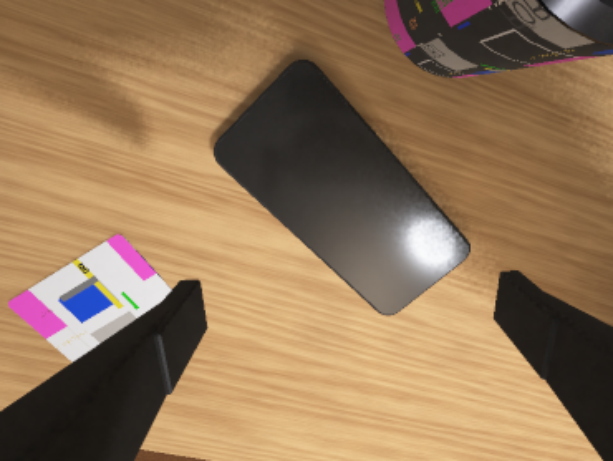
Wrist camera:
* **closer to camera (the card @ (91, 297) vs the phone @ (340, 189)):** the phone
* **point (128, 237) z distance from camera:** 19.9 cm
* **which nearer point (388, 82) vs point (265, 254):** point (388, 82)
